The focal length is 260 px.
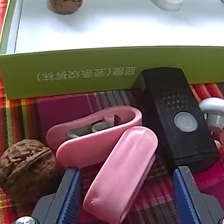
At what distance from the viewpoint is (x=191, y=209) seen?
85 mm

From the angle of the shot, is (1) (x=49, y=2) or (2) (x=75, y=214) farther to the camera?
(1) (x=49, y=2)

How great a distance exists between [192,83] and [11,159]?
0.131 meters

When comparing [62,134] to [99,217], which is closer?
[99,217]

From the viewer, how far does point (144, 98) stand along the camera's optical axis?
15.0cm

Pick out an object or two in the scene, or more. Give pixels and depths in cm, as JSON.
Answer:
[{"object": "green box", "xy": [140, 73], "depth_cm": 15.8}, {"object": "pink case", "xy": [119, 174], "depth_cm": 11.0}]

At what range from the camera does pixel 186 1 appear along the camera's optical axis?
26.4 cm

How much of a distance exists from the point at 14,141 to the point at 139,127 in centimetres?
7.2

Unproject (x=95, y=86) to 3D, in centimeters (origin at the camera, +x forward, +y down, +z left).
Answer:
(16.0, -1.6, 1.0)

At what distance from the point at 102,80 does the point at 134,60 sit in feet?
0.078

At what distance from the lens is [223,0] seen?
0.912ft

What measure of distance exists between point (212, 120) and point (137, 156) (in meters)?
0.056

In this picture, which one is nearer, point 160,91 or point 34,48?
point 160,91

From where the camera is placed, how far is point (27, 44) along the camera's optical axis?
0.189 meters

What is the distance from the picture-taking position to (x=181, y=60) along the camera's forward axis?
6.15 inches

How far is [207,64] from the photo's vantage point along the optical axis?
0.163 meters

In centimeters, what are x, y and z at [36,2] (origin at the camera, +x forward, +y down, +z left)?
(23.1, -10.8, 7.6)

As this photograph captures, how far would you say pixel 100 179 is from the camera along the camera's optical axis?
109 millimetres
